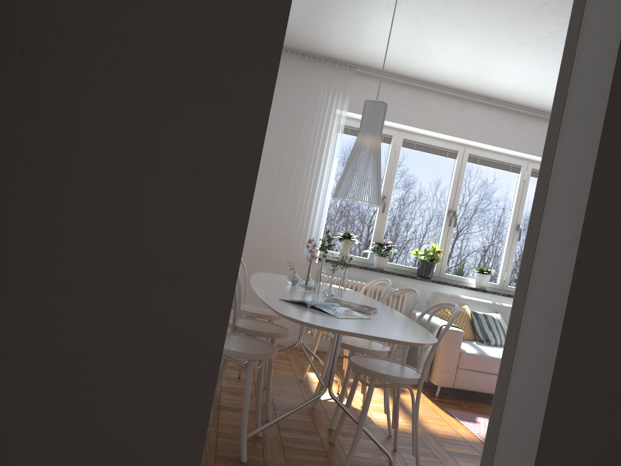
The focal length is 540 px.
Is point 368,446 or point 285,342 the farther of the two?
point 285,342

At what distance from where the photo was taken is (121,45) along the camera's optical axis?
0.65m

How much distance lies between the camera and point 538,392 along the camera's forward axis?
30.3 inches

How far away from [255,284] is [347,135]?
2.92 m

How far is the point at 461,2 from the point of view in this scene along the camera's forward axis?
3705 mm

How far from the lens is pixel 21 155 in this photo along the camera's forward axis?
64 cm

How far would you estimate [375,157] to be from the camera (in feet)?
9.99

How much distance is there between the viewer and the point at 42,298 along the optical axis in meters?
0.65

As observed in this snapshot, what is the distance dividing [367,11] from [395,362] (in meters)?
2.68

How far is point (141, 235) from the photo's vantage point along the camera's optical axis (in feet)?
2.17

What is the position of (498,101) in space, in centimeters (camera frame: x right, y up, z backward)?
(197, 148, -564)

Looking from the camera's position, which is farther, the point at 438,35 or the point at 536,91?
the point at 536,91

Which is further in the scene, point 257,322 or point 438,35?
point 438,35

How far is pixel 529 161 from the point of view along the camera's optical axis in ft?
19.7

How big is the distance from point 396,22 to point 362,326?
2.80 m

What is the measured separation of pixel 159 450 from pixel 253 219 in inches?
184

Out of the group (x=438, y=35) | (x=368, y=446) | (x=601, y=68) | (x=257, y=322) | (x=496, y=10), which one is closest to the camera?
(x=601, y=68)

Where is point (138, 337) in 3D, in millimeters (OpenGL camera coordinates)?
(-213, -118, -666)

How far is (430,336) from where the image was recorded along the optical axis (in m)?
2.53

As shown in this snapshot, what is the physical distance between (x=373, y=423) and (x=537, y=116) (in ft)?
12.9

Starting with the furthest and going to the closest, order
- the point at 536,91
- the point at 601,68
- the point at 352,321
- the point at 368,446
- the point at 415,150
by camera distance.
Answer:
the point at 415,150 > the point at 536,91 > the point at 368,446 > the point at 352,321 > the point at 601,68

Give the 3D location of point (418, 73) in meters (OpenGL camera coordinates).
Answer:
(1.06, 1.66, -5.29)

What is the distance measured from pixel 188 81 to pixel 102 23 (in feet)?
0.39
